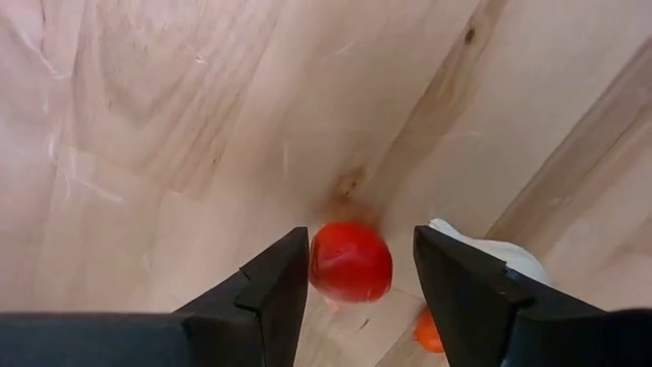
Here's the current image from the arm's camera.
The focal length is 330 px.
(1) whats the distance gripper tips -> the small round toy vegetable located at x=349, y=251
Spell it out.
Solution: One centimetre
